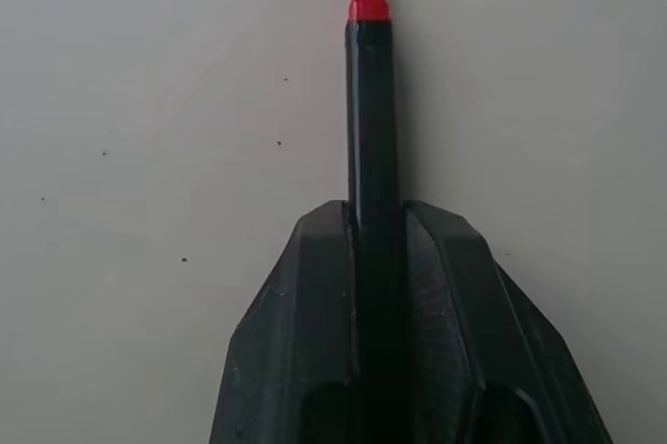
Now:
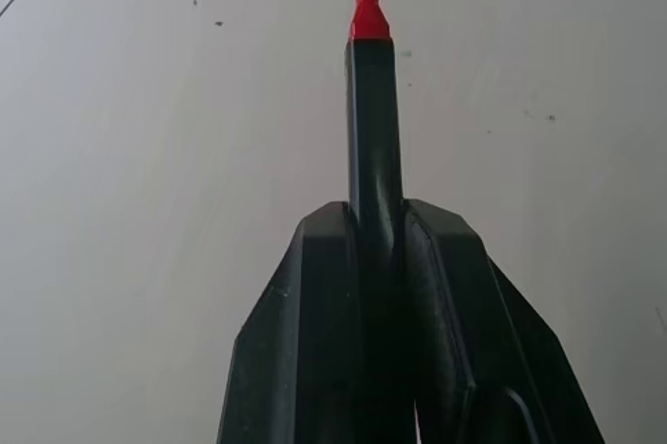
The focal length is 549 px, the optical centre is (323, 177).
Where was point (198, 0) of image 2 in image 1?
out of view
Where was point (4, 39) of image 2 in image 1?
out of view
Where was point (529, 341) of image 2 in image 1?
on the gripper
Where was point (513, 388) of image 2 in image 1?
on the gripper
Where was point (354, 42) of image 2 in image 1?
moved
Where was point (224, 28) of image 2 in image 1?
out of view
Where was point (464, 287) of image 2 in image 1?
on the gripper
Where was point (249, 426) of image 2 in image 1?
on the gripper
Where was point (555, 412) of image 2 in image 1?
on the gripper
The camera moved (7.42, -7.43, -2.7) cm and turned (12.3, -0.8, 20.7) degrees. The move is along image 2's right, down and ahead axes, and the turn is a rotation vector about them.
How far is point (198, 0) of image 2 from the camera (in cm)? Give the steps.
Match in image 1: out of view, so can't triangulate
Depth by eye ≈ 23.1 cm
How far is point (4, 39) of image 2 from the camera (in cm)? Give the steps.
Match in image 1: out of view, so can't triangulate
Depth by eye ≈ 25.2 cm
